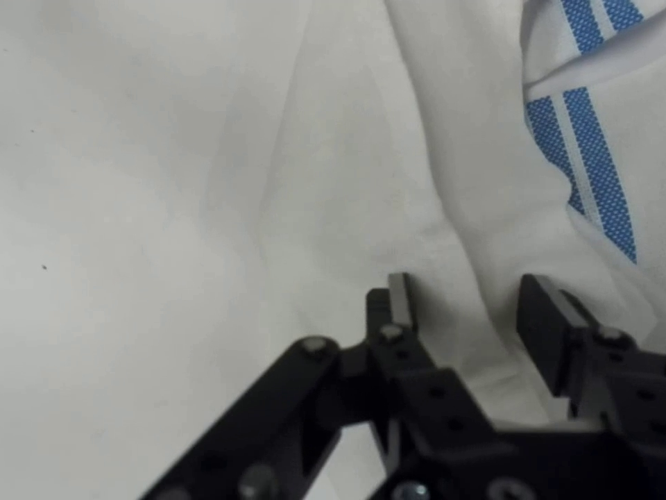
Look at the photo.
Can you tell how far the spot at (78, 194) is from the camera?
It's about 28.2 cm away.

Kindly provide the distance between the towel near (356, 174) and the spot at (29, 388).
Just about 24.3 cm.

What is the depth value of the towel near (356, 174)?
That's 17.1 cm.

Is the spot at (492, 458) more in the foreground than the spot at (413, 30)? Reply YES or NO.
YES.

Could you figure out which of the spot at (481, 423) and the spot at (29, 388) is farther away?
the spot at (29, 388)

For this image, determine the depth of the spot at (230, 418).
Approximately 9.8 cm.

